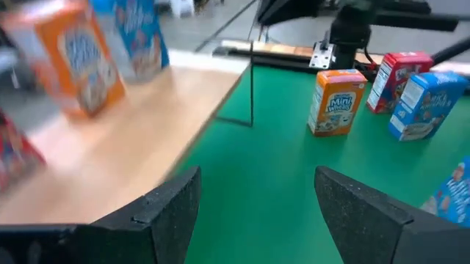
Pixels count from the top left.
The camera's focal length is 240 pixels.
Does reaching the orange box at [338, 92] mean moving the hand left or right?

right

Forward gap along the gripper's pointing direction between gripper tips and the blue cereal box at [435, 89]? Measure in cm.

28.4 centimetres

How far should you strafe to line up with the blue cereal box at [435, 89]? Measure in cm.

30.6 centimetres to the right

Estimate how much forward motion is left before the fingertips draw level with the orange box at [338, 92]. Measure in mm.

308 millimetres

